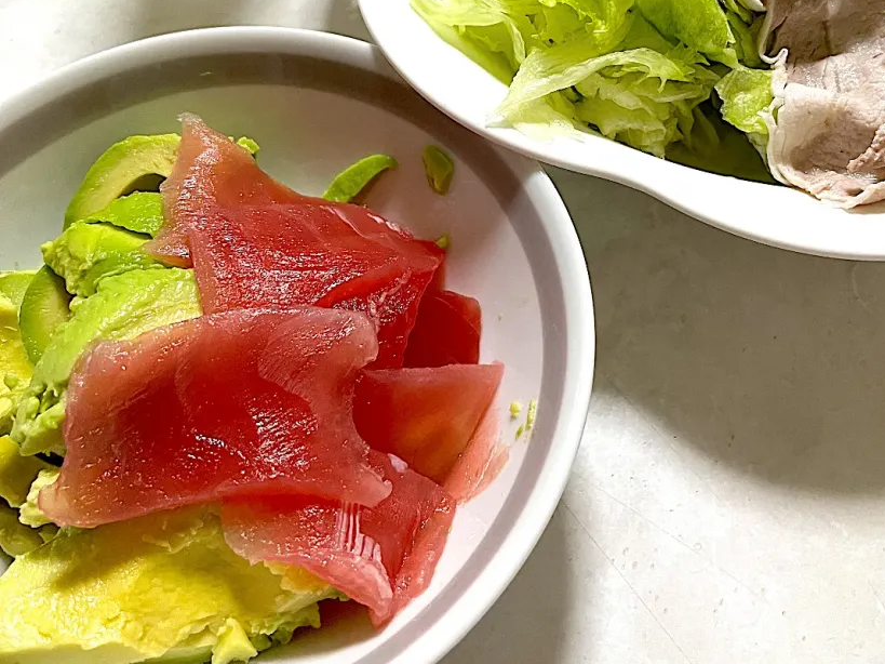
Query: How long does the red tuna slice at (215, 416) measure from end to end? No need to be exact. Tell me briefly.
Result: 8cm.
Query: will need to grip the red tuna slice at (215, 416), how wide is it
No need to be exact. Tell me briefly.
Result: Somewhere near 4cm.
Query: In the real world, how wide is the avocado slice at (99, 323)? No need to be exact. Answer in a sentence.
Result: My estimate is 3cm.
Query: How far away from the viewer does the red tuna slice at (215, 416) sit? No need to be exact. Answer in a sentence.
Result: The depth is 41cm.
